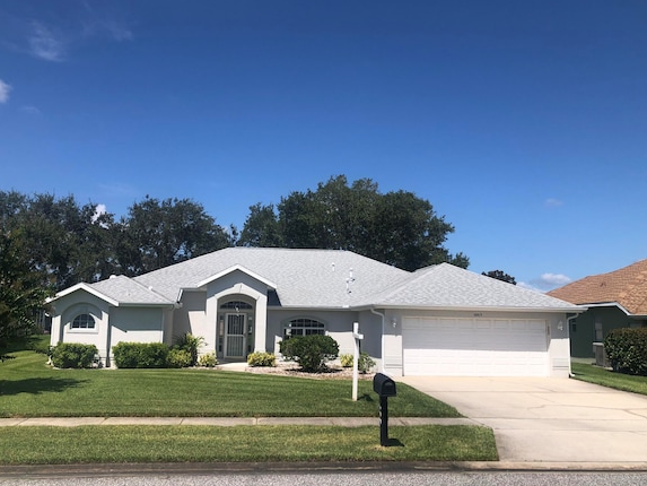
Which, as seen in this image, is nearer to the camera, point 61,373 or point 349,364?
point 61,373

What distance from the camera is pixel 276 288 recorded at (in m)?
21.6

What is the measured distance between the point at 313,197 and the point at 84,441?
4365cm

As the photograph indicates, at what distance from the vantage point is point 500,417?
11126 mm

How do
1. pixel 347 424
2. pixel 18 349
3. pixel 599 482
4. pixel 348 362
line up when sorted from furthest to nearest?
pixel 18 349
pixel 348 362
pixel 347 424
pixel 599 482

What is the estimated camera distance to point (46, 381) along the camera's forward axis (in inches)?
594

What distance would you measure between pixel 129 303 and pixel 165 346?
2.30m

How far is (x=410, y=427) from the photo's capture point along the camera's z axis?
380 inches

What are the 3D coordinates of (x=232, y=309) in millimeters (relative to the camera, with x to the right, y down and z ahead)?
(-4179, 3024, 22890)

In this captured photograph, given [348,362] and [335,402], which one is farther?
[348,362]

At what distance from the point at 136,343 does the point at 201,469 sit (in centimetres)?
1364

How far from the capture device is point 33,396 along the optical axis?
12.5m

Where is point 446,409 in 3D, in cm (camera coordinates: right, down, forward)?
(281, 381, 1153)

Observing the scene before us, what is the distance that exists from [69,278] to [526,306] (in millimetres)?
41438

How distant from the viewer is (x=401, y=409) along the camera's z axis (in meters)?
11.3

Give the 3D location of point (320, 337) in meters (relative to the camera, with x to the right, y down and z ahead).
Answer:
(-0.13, 3.54, 18.81)

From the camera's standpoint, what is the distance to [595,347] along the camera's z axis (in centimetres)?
2419

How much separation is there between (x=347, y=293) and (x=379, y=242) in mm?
24482

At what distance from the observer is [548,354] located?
19.3 m

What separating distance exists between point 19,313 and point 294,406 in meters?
7.55

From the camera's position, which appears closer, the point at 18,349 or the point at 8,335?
the point at 8,335

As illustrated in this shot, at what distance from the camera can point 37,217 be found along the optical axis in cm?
4574

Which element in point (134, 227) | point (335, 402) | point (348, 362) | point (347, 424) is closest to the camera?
point (347, 424)
